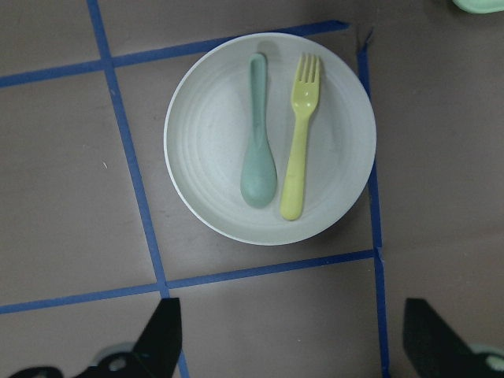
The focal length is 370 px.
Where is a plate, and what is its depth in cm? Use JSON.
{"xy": [209, 116], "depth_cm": 35.5}
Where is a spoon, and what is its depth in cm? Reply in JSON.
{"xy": [257, 185], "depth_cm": 37.5}
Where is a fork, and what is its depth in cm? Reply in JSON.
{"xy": [303, 98], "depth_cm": 34.1}
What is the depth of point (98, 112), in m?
0.35
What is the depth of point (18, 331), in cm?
40.2
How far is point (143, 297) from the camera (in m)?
0.40
